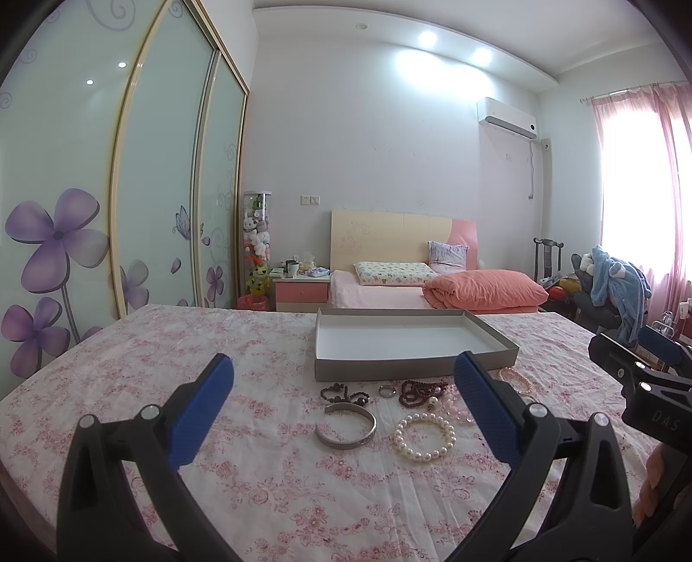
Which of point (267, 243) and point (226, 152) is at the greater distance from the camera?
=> point (267, 243)
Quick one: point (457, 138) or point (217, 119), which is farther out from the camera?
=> point (457, 138)
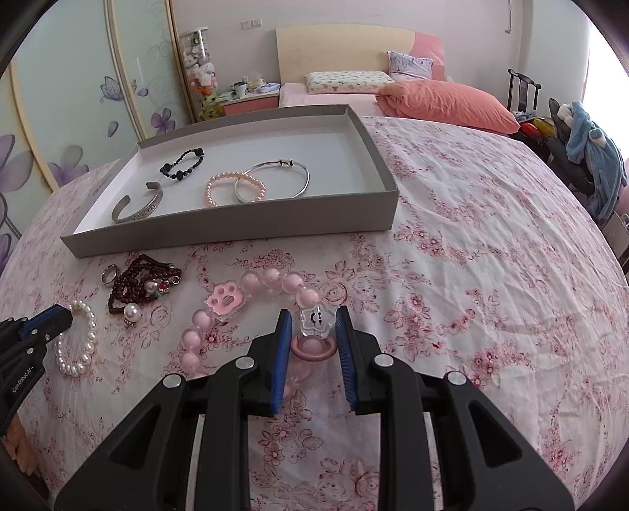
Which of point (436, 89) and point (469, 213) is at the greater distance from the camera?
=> point (436, 89)
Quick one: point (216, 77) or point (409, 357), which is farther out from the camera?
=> point (216, 77)
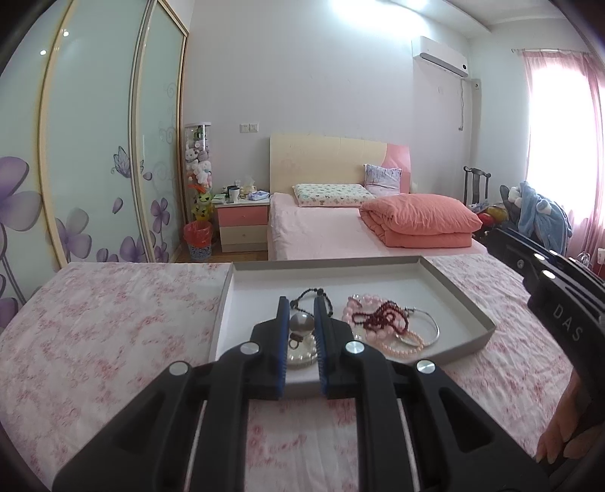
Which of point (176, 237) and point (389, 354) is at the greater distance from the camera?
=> point (176, 237)
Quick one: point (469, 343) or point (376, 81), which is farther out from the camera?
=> point (376, 81)
